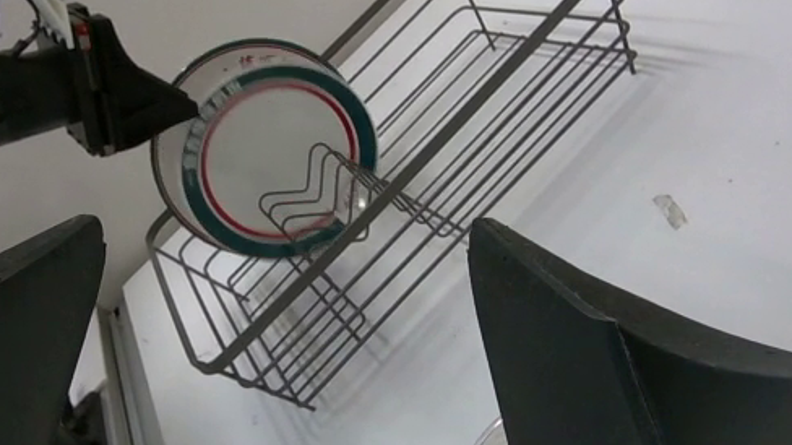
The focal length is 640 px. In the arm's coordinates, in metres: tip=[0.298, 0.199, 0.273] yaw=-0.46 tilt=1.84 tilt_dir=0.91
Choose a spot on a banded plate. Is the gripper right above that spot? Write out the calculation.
Banded plate: at (263, 145)
Going straight down, the gripper lands: below the image
Gap right in the image ~ -0.148 m
Gap up in the image ~ 0.378 m
Image right, in the arm's axes = (cos(yaw), sin(yaw)) = (cos(-0.46), sin(-0.46)) = (0.896, -0.444)
Image up, in the arm's axes = (-sin(yaw), cos(yaw)) = (0.444, 0.896)
Move = gap right * image right + gap up * image up = -0.148 * (0.896, -0.444) + 0.378 * (0.444, 0.896) = (0.035, 0.404) m
Goal = tip + move = (0.298, 0.199) + (0.035, 0.404) = (0.333, 0.603) m
Length of the move = sqrt(0.035**2 + 0.404**2) = 0.406 m
Lined up (within 0.02 m)? 0.406 >= 0.02, so no
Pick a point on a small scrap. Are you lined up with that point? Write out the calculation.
Small scrap: at (667, 210)
Going straight down, the gripper lands: below the image
Gap right in the image ~ 0.099 m
Gap up in the image ~ 0.203 m
Image right, in the arm's axes = (cos(yaw), sin(yaw)) = (cos(-0.46), sin(-0.46)) = (0.896, -0.444)
Image up, in the arm's axes = (-sin(yaw), cos(yaw)) = (0.444, 0.896)
Move = gap right * image right + gap up * image up = 0.099 * (0.896, -0.444) + 0.203 * (0.444, 0.896) = (0.179, 0.138) m
Goal = tip + move = (0.298, 0.199) + (0.179, 0.138) = (0.477, 0.337) m
Length of the move = sqrt(0.179**2 + 0.138**2) = 0.226 m
Lined up (within 0.02 m)? 0.226 >= 0.02, so no
